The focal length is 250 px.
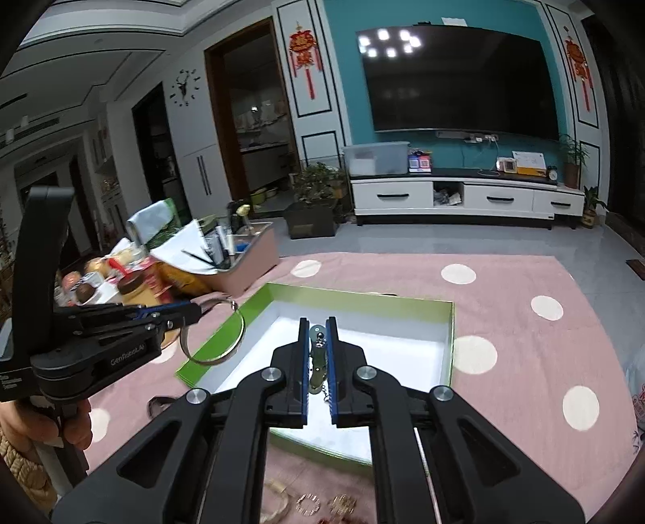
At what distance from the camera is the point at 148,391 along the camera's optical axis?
0.927ft

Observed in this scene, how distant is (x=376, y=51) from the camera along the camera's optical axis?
4.592ft

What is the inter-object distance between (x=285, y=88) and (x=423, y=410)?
2383 mm

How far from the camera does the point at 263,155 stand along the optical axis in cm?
325.7

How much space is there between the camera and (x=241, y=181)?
8.787 feet

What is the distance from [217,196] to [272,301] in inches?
105.34

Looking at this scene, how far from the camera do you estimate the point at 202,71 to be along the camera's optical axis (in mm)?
1910

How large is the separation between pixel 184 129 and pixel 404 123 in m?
2.461

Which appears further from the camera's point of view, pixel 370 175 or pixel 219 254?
pixel 370 175

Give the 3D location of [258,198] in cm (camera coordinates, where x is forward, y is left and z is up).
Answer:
(325.5, 82.8, 86.3)

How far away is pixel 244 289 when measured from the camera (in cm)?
51.3

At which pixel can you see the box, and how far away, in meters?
(451, 322), 0.246 meters

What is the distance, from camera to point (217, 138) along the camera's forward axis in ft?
7.535

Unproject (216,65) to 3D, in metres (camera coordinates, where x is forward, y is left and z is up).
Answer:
(1.948, 1.149, 2.203)

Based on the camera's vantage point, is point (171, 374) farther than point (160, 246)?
No

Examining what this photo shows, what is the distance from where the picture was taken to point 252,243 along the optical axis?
51.8cm

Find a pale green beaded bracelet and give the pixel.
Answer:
(318, 362)

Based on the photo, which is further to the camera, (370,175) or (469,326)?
(370,175)

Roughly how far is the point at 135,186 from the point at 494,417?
4149mm
